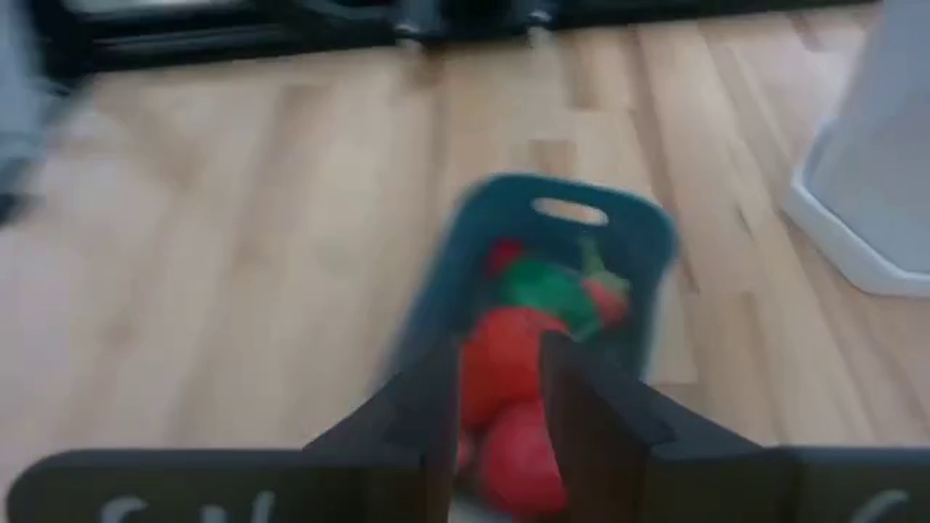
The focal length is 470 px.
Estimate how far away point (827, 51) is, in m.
0.353
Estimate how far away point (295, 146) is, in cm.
35.7
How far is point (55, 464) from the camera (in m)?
0.035
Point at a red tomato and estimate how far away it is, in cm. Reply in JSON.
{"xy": [502, 347], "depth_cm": 18.2}
